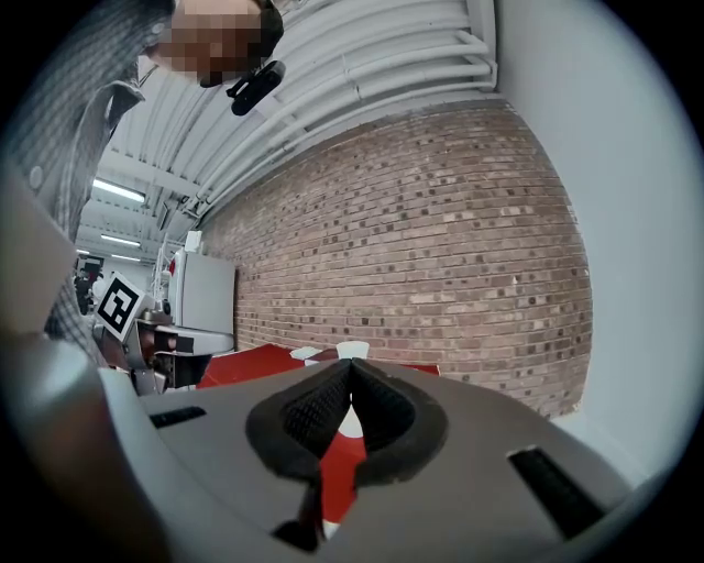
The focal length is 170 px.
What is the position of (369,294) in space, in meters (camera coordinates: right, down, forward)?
(0.103, 0.079, 0.926)

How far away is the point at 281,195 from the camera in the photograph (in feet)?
4.55

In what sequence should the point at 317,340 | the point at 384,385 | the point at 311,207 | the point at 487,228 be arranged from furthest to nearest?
the point at 311,207, the point at 317,340, the point at 487,228, the point at 384,385

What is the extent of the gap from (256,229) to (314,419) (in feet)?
5.88

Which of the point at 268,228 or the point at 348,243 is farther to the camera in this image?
the point at 268,228

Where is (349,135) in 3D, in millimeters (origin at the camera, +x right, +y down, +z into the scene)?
(-12, -1208, 1133)

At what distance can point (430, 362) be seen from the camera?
741 millimetres

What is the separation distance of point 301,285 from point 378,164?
0.99m

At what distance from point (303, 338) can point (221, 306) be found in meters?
0.92

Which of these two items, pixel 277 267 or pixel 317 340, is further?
pixel 277 267

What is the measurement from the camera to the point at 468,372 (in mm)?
653

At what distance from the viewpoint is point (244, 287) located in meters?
1.47

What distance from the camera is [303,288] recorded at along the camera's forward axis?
113.6cm

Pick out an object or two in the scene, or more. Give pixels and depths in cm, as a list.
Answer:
- vase [353, 350]: 37.8 cm

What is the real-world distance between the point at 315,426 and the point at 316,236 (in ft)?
3.80

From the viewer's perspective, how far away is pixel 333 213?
1.09m

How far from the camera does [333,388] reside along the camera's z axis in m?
0.08

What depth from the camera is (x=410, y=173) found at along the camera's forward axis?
885mm
